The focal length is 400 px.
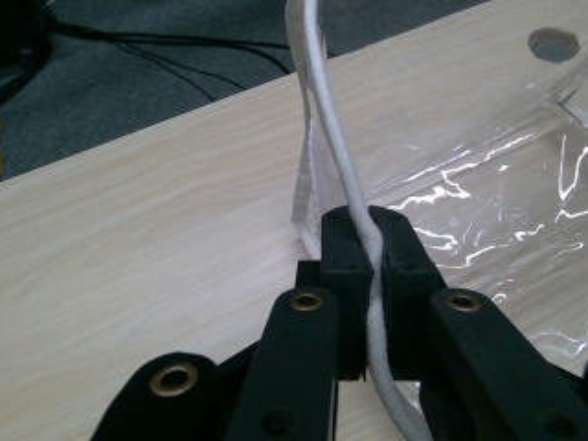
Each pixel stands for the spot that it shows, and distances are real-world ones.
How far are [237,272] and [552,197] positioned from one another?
0.834ft

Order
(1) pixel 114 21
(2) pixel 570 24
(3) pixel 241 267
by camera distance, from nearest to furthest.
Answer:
(3) pixel 241 267
(2) pixel 570 24
(1) pixel 114 21

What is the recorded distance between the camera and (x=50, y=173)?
0.37 meters

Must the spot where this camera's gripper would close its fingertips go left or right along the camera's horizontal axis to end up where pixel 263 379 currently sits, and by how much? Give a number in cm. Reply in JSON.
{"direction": "left", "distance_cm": 2.3}

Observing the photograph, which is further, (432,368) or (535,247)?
(535,247)

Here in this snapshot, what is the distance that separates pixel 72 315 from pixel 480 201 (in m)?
0.32

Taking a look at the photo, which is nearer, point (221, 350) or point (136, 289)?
point (221, 350)

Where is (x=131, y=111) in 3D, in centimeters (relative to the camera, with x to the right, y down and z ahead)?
(-49.9, -33.8, 127.3)

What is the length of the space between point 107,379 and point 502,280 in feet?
0.94

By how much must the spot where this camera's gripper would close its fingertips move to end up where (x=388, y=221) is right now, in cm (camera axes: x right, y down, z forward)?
(0.6, -0.7, -0.9)

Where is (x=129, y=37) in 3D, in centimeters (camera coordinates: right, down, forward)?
(-57.0, -63.8, 143.5)

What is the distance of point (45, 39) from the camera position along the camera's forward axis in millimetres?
1402

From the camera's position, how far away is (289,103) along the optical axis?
0.38 meters

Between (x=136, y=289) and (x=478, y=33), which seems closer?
(x=136, y=289)

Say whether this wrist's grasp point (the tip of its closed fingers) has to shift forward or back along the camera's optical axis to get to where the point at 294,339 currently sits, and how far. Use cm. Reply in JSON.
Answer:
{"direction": "back", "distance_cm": 4.8}

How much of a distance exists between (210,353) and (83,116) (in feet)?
4.05

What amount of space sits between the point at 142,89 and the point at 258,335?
123.2 cm

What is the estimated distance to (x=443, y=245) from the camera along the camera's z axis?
0.965 feet

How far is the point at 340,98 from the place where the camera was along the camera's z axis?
372 millimetres

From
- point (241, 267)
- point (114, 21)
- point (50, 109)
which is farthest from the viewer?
point (114, 21)

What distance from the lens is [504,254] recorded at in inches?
11.21

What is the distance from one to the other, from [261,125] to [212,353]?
7.89 inches

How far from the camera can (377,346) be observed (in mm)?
82

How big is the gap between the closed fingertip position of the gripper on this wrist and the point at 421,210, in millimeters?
214

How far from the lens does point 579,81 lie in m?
0.35

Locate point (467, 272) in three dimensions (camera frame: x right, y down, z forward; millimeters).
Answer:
(127, 38, 282)

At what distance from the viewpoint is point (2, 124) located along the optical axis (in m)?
1.30
